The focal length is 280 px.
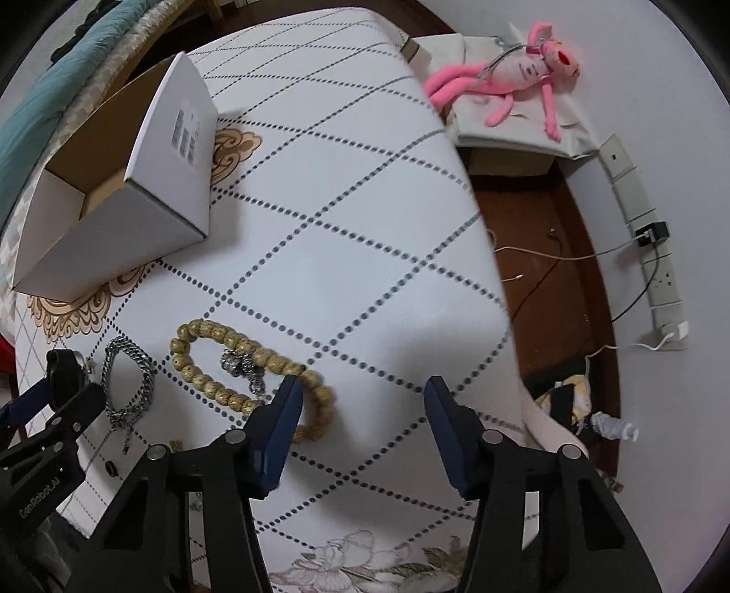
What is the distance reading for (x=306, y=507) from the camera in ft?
0.392

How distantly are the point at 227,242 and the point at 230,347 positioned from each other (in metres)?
0.058

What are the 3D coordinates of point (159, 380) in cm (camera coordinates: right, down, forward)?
(-12.0, 4.2, 13.1)

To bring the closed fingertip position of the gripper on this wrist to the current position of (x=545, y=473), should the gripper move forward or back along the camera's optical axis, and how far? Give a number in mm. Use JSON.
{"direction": "back", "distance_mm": 70}

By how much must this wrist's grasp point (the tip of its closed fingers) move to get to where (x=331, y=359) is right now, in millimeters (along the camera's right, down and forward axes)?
(-16, -13, 0)

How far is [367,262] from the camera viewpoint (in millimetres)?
134

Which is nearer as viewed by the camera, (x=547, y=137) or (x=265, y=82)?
(x=265, y=82)

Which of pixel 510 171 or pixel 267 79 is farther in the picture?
pixel 510 171

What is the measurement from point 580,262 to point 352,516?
28.26 inches

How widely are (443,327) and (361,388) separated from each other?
4.8 centimetres

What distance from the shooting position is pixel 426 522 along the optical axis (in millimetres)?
115

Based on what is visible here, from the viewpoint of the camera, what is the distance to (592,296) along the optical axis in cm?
51.3

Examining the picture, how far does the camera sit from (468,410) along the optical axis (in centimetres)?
9.0

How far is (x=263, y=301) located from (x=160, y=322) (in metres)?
0.071

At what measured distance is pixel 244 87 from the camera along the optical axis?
16.0cm

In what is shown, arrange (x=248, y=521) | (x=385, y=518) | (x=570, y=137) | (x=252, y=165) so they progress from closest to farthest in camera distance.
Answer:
(x=248, y=521), (x=385, y=518), (x=252, y=165), (x=570, y=137)

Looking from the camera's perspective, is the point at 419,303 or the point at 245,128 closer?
the point at 419,303

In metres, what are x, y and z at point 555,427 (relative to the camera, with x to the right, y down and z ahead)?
(0.158, 0.097, 0.177)

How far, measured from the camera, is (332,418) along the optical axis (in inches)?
4.94

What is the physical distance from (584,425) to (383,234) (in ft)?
2.164

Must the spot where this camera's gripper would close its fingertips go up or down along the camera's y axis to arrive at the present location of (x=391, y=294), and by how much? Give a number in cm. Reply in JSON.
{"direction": "up", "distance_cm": 4.4}

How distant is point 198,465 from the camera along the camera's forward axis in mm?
62

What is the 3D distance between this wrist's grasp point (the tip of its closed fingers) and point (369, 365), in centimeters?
1.1

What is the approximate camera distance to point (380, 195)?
0.456 feet

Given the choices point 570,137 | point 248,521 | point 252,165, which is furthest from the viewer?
point 570,137

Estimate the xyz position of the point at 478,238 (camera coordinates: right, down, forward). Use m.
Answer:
(0.059, -0.037, 0.133)

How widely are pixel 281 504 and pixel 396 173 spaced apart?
0.625ft
